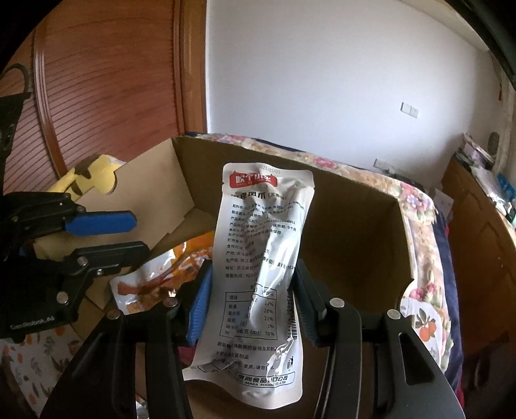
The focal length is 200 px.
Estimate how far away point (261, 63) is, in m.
1.416
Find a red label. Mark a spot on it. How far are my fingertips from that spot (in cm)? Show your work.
Where the fingertips would meet: pixel (254, 268), depth ≈ 12.9 cm
Red label: pixel (237, 179), depth ≈ 15.4 cm
Ahead = object depth − fingertip depth = 15.4 − 12.9 = 2.5 cm
Right of the fingertips ≈ -1.3 cm
Down from the fingertips ≈ -6.3 cm
Total distance = √(ahead² + right² + down²) = √(2.5² + (-1.3)² + (-6.3)²) = 6.9 cm
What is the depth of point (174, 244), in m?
0.267
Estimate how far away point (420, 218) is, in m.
0.722
